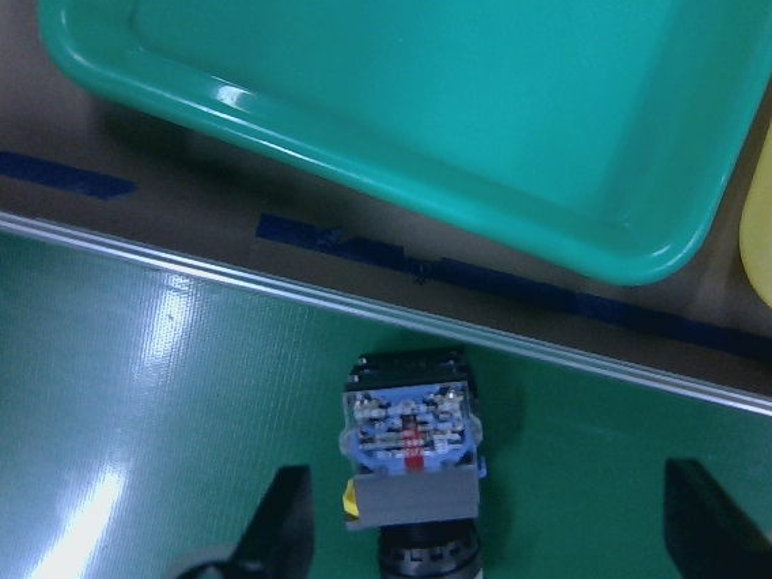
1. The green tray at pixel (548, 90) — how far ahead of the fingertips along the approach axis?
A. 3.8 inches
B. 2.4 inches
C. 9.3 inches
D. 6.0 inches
A. 3.8 inches
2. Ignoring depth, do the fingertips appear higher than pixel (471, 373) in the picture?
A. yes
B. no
B. no
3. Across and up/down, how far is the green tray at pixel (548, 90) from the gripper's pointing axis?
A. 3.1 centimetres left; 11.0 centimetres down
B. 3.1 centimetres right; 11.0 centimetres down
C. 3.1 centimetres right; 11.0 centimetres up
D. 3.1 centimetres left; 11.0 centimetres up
C. 3.1 centimetres right; 11.0 centimetres up
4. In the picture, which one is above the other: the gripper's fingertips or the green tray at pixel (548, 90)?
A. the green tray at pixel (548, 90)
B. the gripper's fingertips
A. the green tray at pixel (548, 90)
